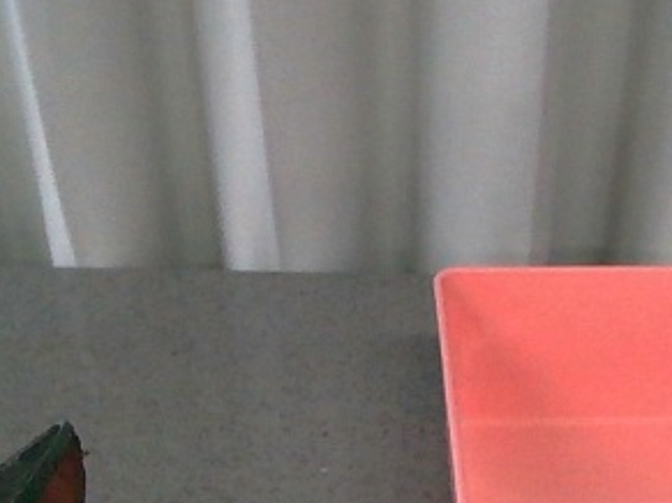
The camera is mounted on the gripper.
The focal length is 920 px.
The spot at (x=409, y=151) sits 68 centimetres from the camera.
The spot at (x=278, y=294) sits 68 centimetres from the camera.
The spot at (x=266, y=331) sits 64 centimetres from the camera.
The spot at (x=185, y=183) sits 72 centimetres from the camera.
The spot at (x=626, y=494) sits 49 centimetres from the camera.
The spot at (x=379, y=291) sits 68 centimetres from the camera.
